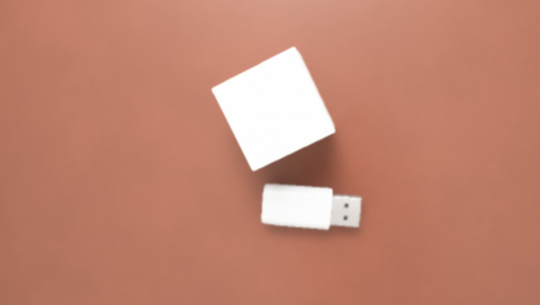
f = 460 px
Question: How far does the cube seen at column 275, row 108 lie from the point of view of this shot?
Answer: 6.3 inches.

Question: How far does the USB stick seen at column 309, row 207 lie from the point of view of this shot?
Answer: 7.3 inches.

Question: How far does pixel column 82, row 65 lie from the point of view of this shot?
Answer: 7.9 inches.

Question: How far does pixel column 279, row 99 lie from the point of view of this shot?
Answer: 6.3 inches.

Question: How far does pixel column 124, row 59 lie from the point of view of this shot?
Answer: 7.8 inches.

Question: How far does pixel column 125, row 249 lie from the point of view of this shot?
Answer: 8.2 inches.

